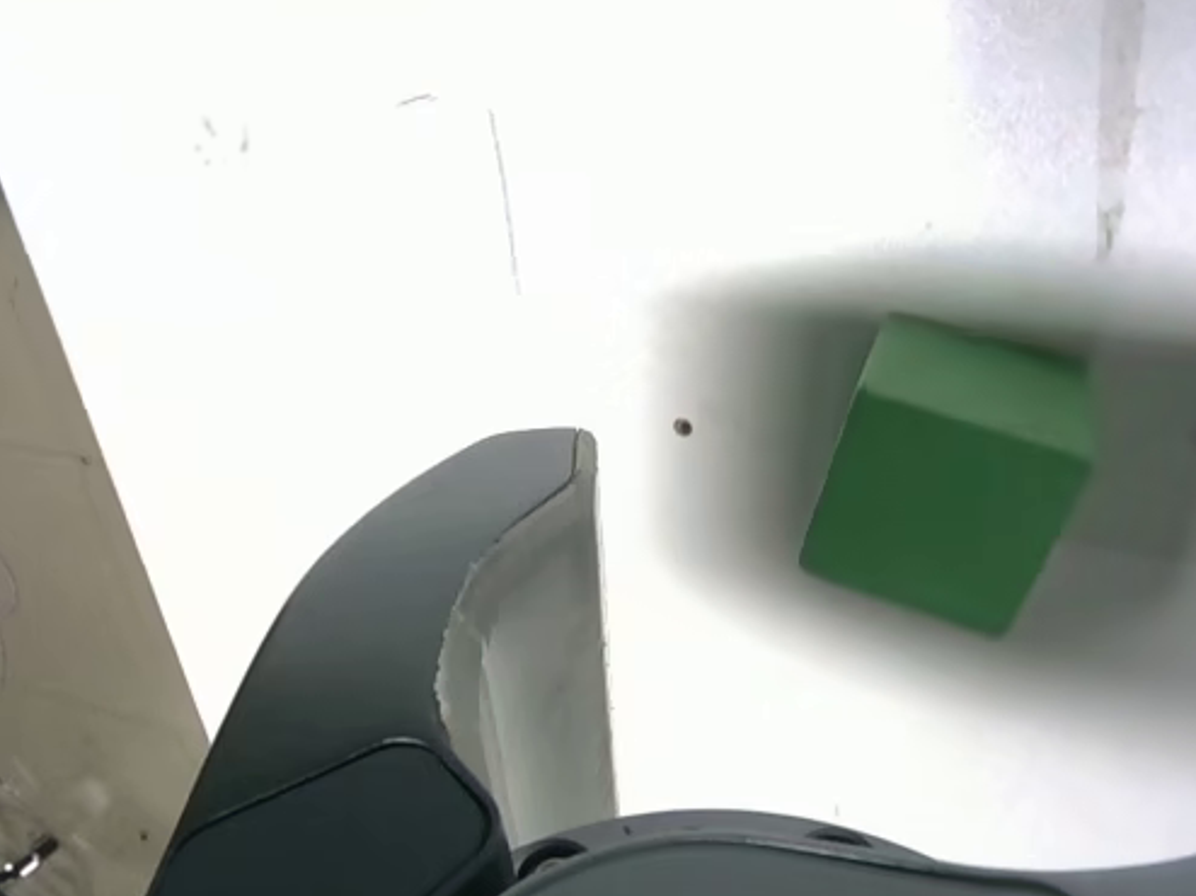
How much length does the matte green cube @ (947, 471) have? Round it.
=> Somewhere around 0.06 m.
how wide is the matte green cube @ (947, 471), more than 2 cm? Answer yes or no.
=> yes
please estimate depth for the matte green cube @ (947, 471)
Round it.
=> 0.16 m, roughly.
